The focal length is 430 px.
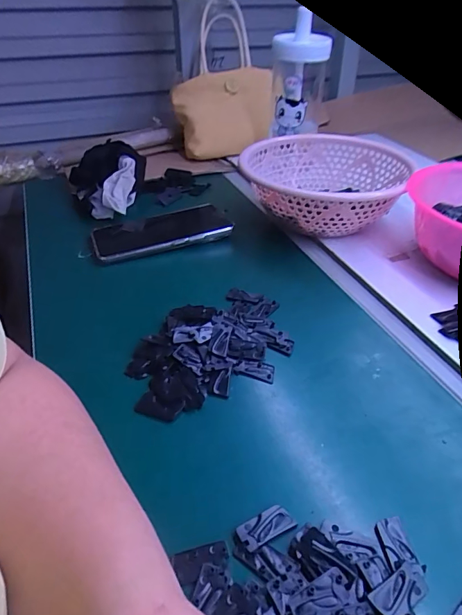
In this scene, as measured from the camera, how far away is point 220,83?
68.9 cm

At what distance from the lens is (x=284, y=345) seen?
1.240ft

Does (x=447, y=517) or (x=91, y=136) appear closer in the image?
(x=447, y=517)

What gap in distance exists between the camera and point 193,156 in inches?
27.77

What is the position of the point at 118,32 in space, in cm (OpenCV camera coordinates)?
(-20.9, -50.9, 80.3)

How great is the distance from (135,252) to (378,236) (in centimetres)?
28.4

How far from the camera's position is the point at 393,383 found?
347 millimetres

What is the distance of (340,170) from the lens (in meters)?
0.579

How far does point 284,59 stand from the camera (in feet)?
1.840

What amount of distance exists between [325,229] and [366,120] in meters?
0.447

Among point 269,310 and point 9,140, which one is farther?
point 9,140

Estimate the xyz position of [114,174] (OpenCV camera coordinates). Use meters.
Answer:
(-0.150, -0.172, 0.560)

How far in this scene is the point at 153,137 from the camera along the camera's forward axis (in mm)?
761

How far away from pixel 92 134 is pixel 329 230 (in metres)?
0.641

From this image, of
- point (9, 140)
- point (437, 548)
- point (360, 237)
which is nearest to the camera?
point (437, 548)

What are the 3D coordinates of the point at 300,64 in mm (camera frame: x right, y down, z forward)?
(91, -317, 566)

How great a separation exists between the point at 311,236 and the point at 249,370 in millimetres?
223

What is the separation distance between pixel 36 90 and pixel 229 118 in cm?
39.4

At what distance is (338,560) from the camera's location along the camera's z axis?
0.237 meters

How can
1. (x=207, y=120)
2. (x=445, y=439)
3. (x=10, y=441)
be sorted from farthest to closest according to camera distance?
(x=207, y=120)
(x=445, y=439)
(x=10, y=441)

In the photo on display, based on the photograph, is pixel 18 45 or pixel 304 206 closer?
pixel 304 206

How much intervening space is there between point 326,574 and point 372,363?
0.570ft

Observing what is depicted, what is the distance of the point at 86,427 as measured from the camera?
0.825ft
